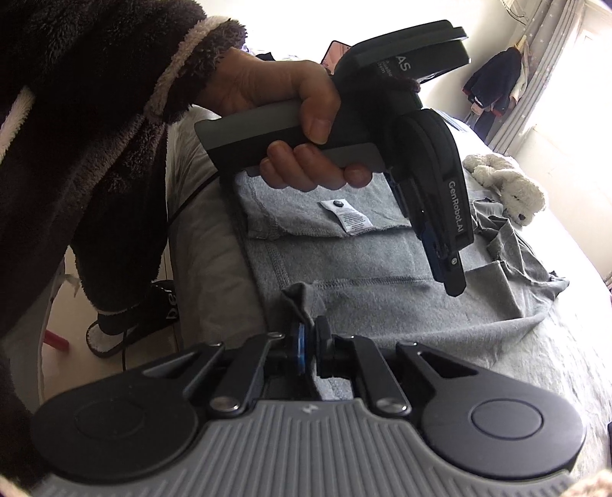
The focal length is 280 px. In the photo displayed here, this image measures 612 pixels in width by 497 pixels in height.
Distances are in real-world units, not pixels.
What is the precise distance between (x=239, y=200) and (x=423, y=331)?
0.166 m

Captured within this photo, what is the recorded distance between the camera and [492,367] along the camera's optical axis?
0.193 m

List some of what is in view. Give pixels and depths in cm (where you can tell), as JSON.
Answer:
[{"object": "white care label", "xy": [350, 215], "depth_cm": 24.5}, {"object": "grey garment", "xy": [363, 275], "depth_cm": 21.1}, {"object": "bed", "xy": [555, 363]}]

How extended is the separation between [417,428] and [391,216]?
10.48 inches

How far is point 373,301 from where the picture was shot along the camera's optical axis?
0.196 metres

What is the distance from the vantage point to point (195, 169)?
249 millimetres

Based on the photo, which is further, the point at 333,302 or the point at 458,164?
the point at 333,302

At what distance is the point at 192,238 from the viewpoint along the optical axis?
0.671 feet

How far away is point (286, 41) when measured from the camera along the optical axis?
1.367m

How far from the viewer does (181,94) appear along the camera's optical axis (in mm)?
168

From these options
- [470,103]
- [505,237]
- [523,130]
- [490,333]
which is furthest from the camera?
[470,103]

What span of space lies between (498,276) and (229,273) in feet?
0.899

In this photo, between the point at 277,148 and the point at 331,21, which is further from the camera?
the point at 331,21

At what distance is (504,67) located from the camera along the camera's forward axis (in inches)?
64.33

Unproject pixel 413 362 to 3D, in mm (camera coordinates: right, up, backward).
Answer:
(32, -33, -77)

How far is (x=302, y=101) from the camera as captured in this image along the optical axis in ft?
0.502

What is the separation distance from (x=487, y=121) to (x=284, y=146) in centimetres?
282.7

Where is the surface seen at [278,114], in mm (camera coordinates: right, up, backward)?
(-18, 85, -158)
